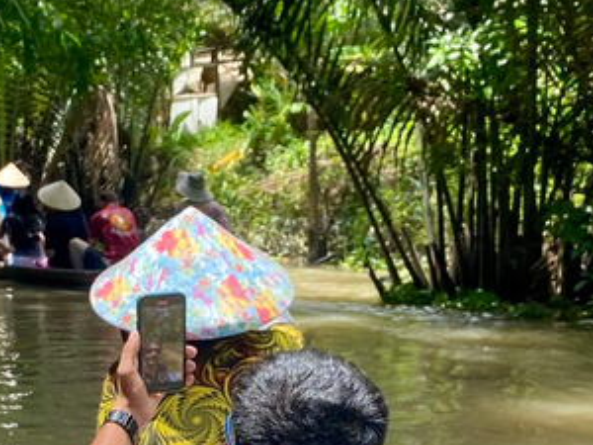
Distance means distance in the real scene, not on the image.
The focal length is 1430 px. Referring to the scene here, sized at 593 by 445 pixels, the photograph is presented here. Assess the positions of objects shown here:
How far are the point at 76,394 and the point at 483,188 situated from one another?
6.28m

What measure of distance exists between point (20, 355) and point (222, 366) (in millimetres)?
6951

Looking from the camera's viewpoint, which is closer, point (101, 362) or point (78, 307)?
point (101, 362)

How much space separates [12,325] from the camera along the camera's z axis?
37.8ft

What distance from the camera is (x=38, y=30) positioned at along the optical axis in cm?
1080

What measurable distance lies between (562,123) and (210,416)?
416 inches

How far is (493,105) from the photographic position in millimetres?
12778

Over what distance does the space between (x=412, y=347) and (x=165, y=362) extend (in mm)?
7904

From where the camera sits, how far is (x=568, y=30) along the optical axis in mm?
11979

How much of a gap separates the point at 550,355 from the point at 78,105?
1269 cm

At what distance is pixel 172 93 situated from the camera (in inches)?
1042

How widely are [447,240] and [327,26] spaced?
12.1ft

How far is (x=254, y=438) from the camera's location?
1.94 metres

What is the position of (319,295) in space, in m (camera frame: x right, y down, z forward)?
(0.24, 0.80, 15.53)

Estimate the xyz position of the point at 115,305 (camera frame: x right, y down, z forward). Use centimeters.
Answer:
(-39, 18, 305)

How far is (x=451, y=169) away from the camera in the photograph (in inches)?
544

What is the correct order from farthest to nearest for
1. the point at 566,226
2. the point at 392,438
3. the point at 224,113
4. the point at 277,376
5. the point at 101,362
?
the point at 224,113, the point at 566,226, the point at 101,362, the point at 392,438, the point at 277,376

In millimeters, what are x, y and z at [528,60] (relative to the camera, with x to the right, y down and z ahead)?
(1943, -1354, 12204)

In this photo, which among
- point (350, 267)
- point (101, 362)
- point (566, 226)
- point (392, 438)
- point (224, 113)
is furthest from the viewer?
point (224, 113)

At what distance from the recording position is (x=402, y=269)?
58.0 feet

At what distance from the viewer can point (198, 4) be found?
855 inches

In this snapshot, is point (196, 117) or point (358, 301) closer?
point (358, 301)

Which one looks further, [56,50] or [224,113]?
[224,113]
